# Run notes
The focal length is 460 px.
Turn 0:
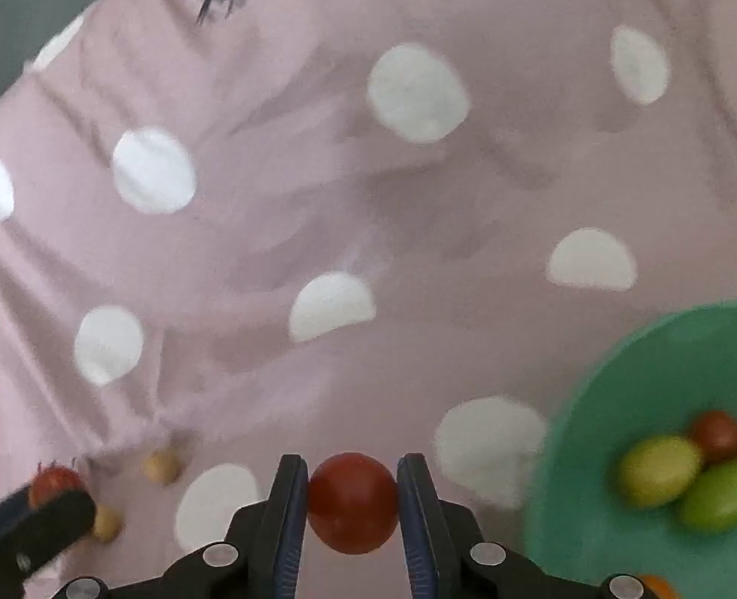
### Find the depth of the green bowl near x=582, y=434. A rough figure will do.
The estimated depth of the green bowl near x=582, y=434 from the camera is 17 centimeters.

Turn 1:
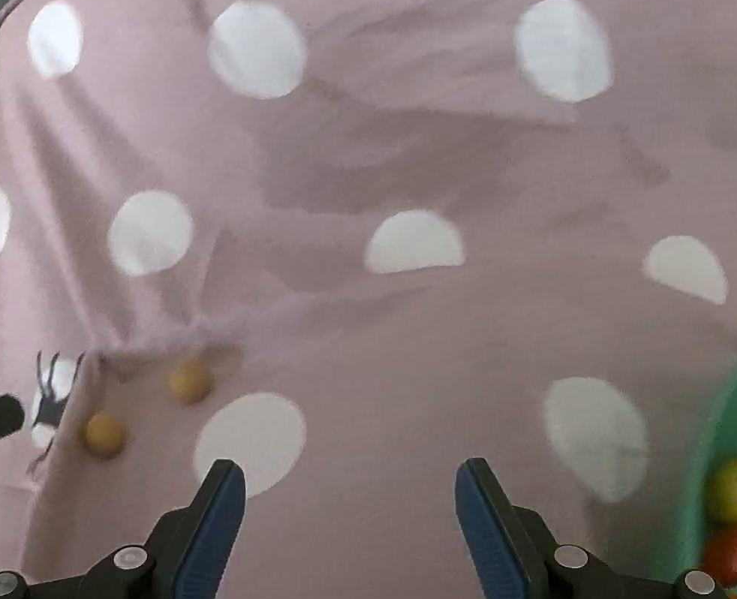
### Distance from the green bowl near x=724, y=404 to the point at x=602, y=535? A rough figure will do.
Between the point at x=602, y=535 and the green bowl near x=724, y=404, the distance is 7 centimeters.

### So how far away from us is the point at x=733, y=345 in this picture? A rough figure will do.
The point at x=733, y=345 has a depth from the camera of 22 centimeters.

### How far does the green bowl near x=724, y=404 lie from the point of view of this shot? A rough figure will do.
The distance between the lens and the green bowl near x=724, y=404 is 13 centimeters.

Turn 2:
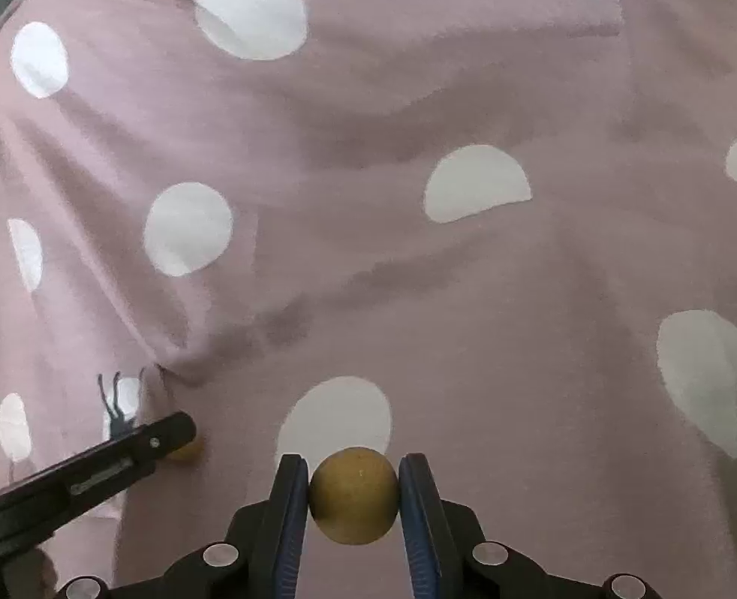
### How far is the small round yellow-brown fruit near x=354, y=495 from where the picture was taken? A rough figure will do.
The distance between the lens and the small round yellow-brown fruit near x=354, y=495 is 10 centimeters.

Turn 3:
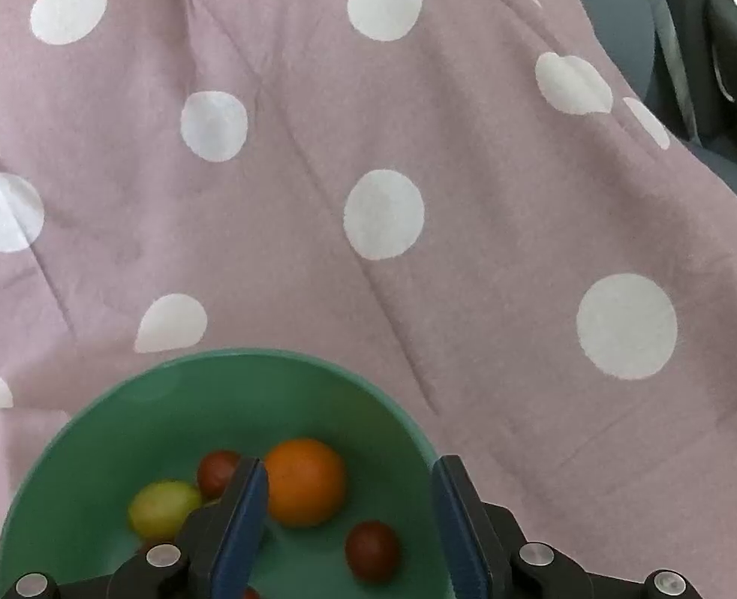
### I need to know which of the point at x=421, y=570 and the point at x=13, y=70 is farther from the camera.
Between the point at x=421, y=570 and the point at x=13, y=70, the greater distance from the camera belongs to the point at x=13, y=70.

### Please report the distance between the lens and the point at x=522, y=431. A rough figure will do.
The camera is separated from the point at x=522, y=431 by 26 centimeters.

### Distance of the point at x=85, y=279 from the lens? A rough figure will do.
In this image, the depth of the point at x=85, y=279 is roughly 34 centimeters.

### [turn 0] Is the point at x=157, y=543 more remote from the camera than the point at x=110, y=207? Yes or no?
no

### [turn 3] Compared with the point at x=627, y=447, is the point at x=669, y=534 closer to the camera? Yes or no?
yes

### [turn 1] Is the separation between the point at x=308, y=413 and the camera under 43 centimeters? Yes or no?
yes

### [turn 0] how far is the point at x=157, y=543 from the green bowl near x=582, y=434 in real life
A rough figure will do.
A string stretched from the green bowl near x=582, y=434 to the point at x=157, y=543 would measure 28 centimeters.

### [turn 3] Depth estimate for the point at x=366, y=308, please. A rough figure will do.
The point at x=366, y=308 is at a depth of 34 centimeters.

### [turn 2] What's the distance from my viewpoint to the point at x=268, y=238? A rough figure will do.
The camera is separated from the point at x=268, y=238 by 30 centimeters.

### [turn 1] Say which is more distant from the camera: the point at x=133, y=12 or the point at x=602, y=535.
Of the point at x=133, y=12 and the point at x=602, y=535, the one farther from the camera is the point at x=133, y=12.

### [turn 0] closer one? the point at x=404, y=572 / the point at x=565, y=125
Comparing how far the point at x=404, y=572 and the point at x=565, y=125 are from the camera, the nearer is the point at x=404, y=572.

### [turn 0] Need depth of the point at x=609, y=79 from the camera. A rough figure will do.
Seen from the camera, the point at x=609, y=79 lies at a depth of 30 centimeters.

